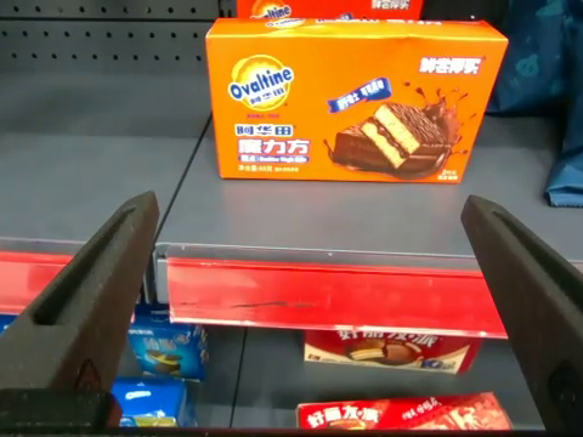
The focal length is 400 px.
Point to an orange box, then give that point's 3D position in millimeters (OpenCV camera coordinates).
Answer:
[347, 96], at (37, -80, 260)

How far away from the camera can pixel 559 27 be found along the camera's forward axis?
0.342 meters

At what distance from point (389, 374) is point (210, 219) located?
19.72 inches

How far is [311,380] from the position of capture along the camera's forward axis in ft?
2.070

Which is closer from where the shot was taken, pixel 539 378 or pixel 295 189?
pixel 539 378

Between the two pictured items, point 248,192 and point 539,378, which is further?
point 248,192

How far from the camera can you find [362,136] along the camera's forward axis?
28.1 centimetres

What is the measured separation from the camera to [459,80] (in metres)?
0.257

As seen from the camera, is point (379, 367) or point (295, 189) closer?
point (295, 189)

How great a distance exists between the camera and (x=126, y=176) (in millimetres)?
299

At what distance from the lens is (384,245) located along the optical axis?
24.7 cm

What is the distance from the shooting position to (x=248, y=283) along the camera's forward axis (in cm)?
24.0

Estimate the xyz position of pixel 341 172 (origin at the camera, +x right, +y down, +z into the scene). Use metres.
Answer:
(0.038, -0.034, 0.298)

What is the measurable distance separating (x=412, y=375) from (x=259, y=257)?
0.506 meters

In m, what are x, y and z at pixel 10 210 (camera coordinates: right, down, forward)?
(-0.191, -0.005, 0.265)

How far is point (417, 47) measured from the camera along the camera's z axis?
0.796ft

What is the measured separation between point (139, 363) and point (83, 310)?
1.930ft

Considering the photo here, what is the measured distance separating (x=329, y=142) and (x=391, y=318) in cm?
12.6
